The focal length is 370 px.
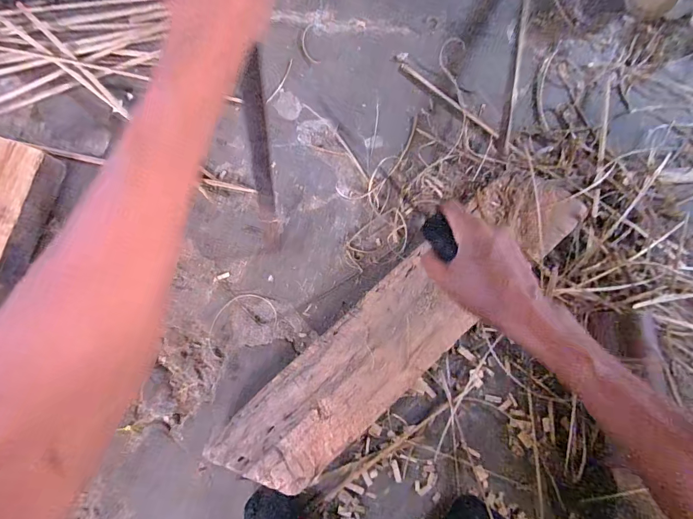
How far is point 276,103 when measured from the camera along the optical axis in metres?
0.584

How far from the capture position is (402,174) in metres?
0.557

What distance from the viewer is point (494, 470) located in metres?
0.477

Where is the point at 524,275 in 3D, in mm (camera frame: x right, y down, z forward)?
(148, 13, 311)

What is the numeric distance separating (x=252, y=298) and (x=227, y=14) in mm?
404

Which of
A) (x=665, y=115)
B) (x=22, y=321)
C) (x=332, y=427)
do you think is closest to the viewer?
(x=22, y=321)

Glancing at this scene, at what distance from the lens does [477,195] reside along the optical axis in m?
0.520

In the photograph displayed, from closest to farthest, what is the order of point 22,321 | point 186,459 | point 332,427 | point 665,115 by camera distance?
point 22,321 → point 332,427 → point 186,459 → point 665,115

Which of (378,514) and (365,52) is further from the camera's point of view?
(365,52)

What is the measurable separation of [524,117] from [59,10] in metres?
0.754

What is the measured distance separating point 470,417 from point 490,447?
44 mm

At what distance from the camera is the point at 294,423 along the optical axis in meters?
0.444

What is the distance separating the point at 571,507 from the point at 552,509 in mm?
23

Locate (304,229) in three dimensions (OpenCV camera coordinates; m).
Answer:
(-0.062, -0.044, 0.551)

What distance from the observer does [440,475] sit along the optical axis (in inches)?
18.76

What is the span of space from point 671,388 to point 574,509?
194 mm

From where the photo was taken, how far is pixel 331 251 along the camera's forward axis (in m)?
0.542

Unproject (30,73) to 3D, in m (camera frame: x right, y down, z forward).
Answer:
(-0.497, -0.293, 0.588)

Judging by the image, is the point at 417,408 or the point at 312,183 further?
the point at 312,183

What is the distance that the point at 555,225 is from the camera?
48.8 centimetres

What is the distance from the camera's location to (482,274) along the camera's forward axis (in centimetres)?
31.4

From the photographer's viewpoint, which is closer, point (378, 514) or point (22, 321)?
point (22, 321)

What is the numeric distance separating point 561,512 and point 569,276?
0.296 m
